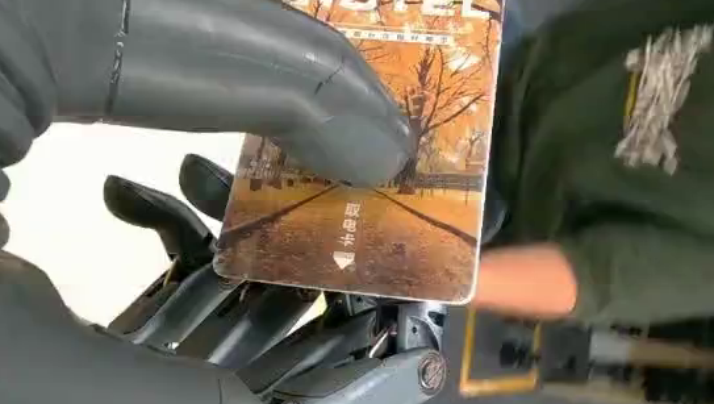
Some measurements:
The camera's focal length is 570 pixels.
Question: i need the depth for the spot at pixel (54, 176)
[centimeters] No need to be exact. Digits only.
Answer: 31

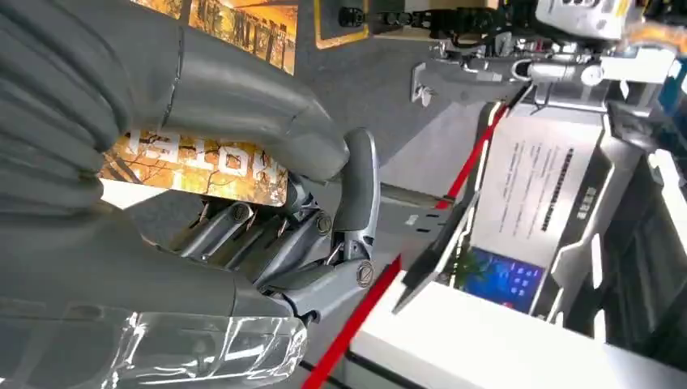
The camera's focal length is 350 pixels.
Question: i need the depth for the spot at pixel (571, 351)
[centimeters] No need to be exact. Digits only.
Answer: 284

